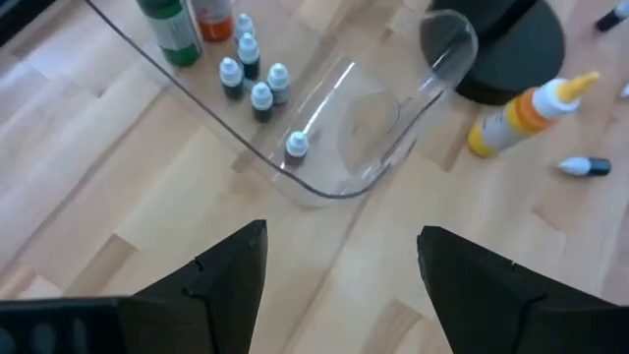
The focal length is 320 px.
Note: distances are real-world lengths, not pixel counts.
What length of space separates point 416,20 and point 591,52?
217 mm

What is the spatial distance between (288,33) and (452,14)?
16.9cm

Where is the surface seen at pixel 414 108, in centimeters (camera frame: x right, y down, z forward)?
(9.8, -7.2, 32.2)

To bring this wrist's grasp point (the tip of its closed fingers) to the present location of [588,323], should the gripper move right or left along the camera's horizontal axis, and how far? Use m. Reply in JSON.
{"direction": "right", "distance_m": 0.032}

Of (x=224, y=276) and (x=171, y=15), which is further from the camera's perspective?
(x=171, y=15)

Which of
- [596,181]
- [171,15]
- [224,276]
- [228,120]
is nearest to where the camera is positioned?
[224,276]

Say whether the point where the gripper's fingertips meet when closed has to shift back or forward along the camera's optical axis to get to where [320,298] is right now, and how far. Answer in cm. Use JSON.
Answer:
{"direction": "forward", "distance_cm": 15.5}

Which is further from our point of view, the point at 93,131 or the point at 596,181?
the point at 596,181

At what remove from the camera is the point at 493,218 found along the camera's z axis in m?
0.302

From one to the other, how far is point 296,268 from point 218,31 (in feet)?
0.746

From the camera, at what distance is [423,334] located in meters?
0.268

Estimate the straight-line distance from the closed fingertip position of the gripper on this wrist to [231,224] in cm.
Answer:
18.1

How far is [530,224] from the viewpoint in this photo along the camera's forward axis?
30.6 centimetres

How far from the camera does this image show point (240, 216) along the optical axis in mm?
272

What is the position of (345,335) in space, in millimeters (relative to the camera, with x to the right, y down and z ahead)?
(23, 127, 260)

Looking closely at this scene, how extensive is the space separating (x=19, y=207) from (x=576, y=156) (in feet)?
1.705

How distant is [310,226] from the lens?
278mm

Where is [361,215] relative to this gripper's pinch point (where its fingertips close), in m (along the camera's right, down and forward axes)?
(0.029, 0.013, 0.177)

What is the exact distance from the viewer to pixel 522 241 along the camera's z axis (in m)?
0.300

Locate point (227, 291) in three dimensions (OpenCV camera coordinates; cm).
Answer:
(-1.9, 2.4, 6.9)

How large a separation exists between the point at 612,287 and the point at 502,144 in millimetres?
177

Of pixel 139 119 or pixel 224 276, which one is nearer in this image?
pixel 224 276

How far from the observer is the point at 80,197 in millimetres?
259

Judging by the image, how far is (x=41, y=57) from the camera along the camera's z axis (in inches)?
11.17

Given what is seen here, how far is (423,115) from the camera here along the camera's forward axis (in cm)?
32.1

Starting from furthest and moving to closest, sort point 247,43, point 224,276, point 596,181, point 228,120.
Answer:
point 596,181 > point 228,120 > point 247,43 > point 224,276

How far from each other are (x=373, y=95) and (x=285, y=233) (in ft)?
0.530
